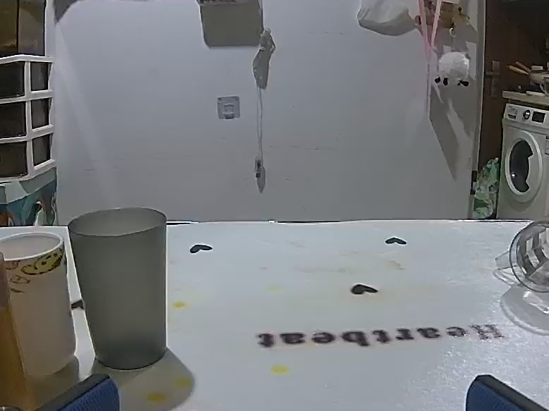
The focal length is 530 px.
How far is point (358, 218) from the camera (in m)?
1.36
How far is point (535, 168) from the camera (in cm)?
274.5
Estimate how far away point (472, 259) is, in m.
0.61
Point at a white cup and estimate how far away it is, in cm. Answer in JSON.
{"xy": [32, 259], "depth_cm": 32.3}
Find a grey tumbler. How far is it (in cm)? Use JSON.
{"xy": [118, 246], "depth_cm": 34.6}
